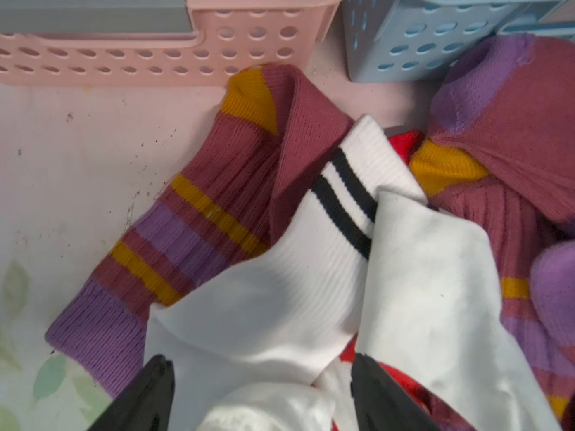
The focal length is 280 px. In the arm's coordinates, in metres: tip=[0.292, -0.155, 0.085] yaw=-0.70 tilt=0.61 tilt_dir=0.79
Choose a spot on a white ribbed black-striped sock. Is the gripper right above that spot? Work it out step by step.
White ribbed black-striped sock: at (304, 279)
Where the gripper would land: (258, 317)
Offset right in the picture ~ 0.024 m
Offset up in the picture ~ 0.018 m
Picture right, in the arm's axes = (cos(yaw), sin(yaw)) = (cos(-0.70), sin(-0.70)) = (0.765, -0.644)
Picture up, in the arm's axes = (-sin(yaw), cos(yaw)) = (0.644, 0.765)
Move = offset right * picture right + offset up * picture up = 0.024 * (0.765, -0.644) + 0.018 * (0.644, 0.765) = (0.030, -0.002) m
Goal = tip + move = (0.292, -0.155) + (0.030, -0.002) = (0.322, -0.157) m
Length of the move = sqrt(0.030**2 + (-0.002)**2) = 0.030 m
Lined up (within 0.02 m)? 0.030 >= 0.02, so no
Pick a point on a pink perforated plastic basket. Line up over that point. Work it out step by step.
Pink perforated plastic basket: at (262, 43)
Where the gripper would land: (258, 317)
Offset right in the picture ~ 0.002 m
Offset up in the picture ~ 0.125 m
Picture right, in the arm's axes = (cos(yaw), sin(yaw)) = (cos(-0.70), sin(-0.70)) = (0.765, -0.644)
Picture up, in the arm's axes = (-sin(yaw), cos(yaw)) = (0.644, 0.765)
Move = offset right * picture right + offset up * picture up = 0.002 * (0.765, -0.644) + 0.125 * (0.644, 0.765) = (0.082, 0.094) m
Goal = tip + move = (0.292, -0.155) + (0.082, 0.094) = (0.374, -0.061) m
Length of the move = sqrt(0.082**2 + 0.094**2) = 0.125 m
Lined up to begin with (within 0.02 m)? 0.125 >= 0.02, so no
